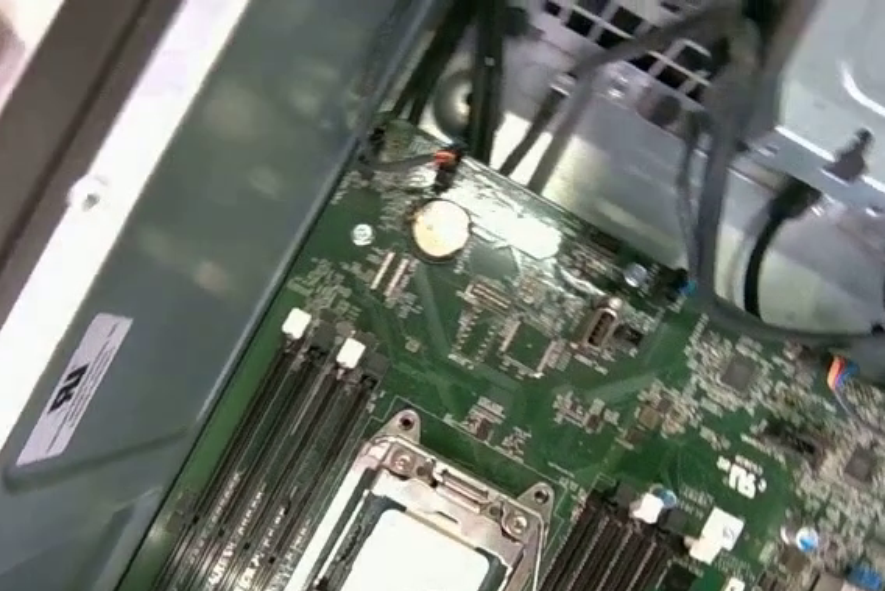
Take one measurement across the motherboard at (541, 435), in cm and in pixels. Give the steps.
Physical size ≈ 24.8 cm
Endpoints: (202, 434), (872, 437)
Size in the image = √((872 - 202)² + (437 - 434)²) = 670 px
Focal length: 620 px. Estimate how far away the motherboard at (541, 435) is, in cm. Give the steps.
Distance = focal length × physical size / size in the image = 620 × 24.8 / 670 = 22.9 cm
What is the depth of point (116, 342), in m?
0.119
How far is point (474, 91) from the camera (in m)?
0.235
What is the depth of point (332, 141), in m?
0.197
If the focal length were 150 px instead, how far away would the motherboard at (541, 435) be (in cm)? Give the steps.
Distance = focal length × physical size / size in the image = 150 × 24.8 / 670 = 5.6 cm
